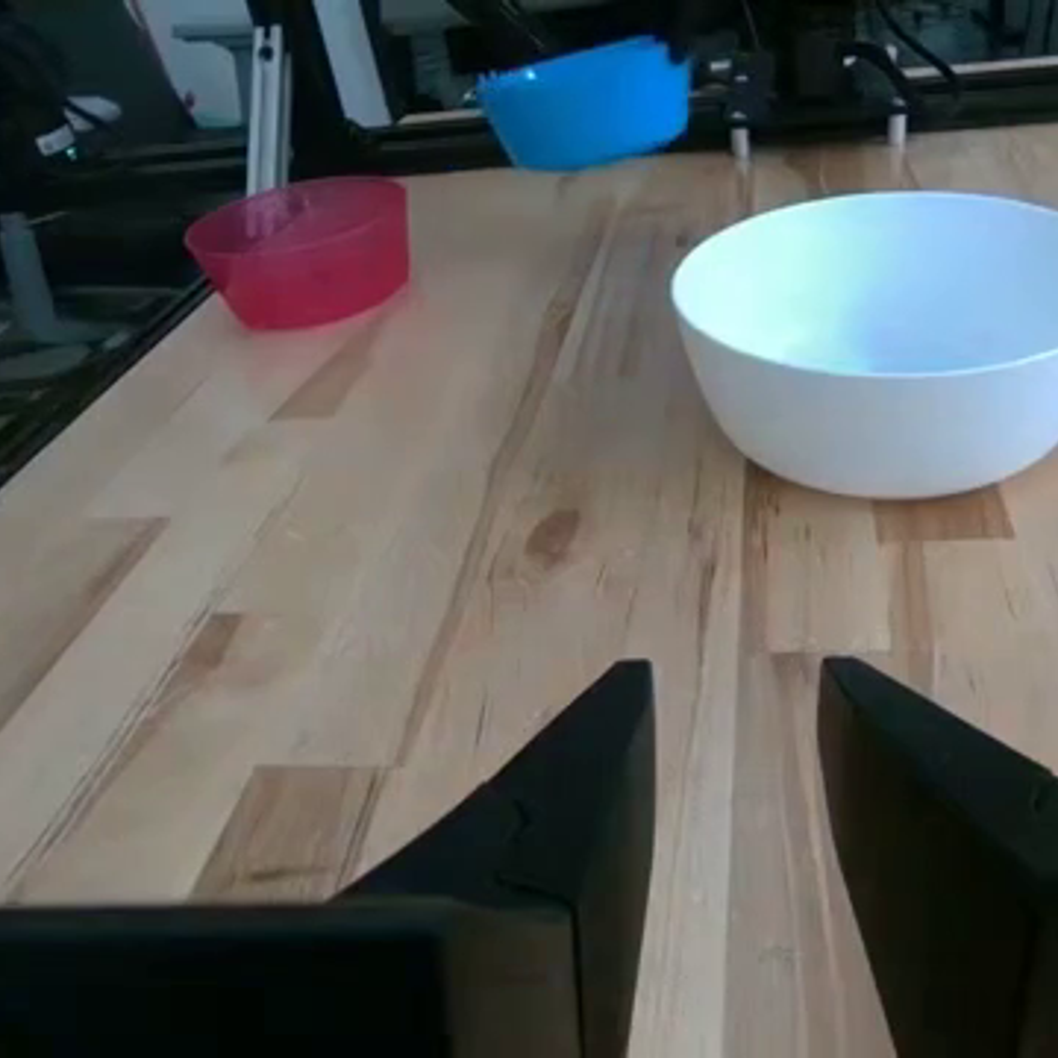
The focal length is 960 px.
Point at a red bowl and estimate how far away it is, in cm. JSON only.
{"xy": [304, 248], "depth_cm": 48.1}
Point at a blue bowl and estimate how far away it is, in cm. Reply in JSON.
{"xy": [586, 107], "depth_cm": 46.3}
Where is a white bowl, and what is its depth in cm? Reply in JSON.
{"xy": [906, 318], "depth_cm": 40.0}
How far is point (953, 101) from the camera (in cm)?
66.0
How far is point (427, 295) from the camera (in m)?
0.52
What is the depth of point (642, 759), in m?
0.08
